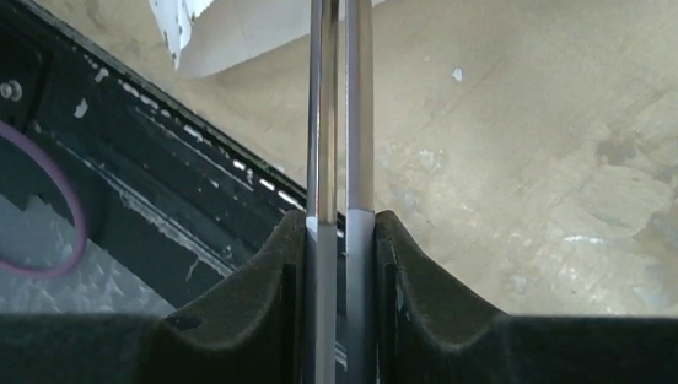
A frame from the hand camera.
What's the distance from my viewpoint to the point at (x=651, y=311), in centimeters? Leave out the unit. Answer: 24.7
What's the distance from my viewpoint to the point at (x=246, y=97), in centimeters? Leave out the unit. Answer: 29.9
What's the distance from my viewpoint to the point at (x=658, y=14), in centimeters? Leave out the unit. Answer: 21.7
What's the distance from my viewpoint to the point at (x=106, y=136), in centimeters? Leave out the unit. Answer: 33.8
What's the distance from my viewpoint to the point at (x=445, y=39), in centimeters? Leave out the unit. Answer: 25.2
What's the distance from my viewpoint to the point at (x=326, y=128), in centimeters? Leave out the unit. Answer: 13.5
